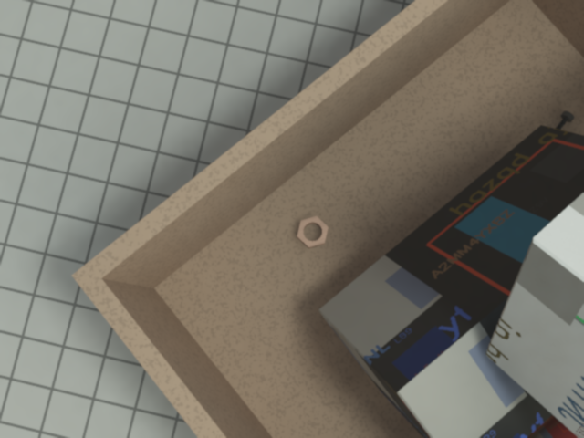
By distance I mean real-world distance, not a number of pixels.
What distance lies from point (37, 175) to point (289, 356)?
18.2 centimetres

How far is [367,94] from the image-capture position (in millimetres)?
392

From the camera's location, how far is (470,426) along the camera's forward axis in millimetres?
327

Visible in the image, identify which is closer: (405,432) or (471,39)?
(405,432)

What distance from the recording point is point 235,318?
436 millimetres

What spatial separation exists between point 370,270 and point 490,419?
0.318 ft

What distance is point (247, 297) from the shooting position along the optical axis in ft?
1.44

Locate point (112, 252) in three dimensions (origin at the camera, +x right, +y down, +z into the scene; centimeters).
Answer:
(-7.6, 1.4, 32.4)

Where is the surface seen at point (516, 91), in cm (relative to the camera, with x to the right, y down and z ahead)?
(13.3, -7.5, 45.1)

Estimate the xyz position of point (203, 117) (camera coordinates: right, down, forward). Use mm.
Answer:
(-53, -61, 454)

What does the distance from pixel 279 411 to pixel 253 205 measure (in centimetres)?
11.7

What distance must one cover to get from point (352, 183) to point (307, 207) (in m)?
0.03

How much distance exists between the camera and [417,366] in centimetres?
31.4

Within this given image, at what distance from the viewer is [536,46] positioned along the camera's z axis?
45.4cm

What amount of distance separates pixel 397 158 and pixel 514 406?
0.17m

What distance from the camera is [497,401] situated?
32.8cm

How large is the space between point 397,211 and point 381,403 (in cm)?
11.0

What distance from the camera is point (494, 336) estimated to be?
11.73 inches

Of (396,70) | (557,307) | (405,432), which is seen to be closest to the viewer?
(557,307)

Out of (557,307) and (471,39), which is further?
(471,39)

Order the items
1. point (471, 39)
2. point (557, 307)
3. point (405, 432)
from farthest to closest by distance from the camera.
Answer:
1. point (471, 39)
2. point (405, 432)
3. point (557, 307)

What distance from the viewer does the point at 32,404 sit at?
434 millimetres
